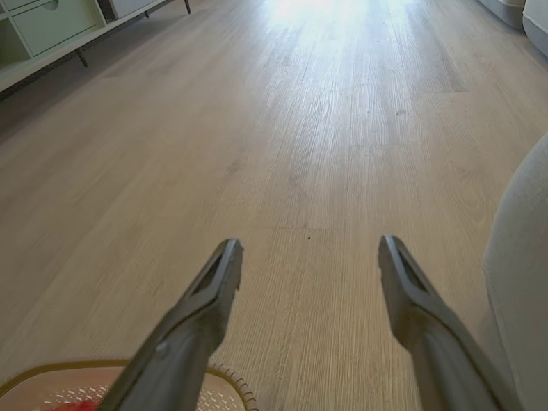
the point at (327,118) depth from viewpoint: 1.016 m.
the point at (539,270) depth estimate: 0.282 m.
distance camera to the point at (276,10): 2.137 m.
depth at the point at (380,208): 0.697 m.
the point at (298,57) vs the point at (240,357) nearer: The point at (240,357).
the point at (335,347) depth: 0.506 m.
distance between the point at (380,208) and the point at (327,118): 0.421 m.
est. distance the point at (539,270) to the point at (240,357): 0.404 m.
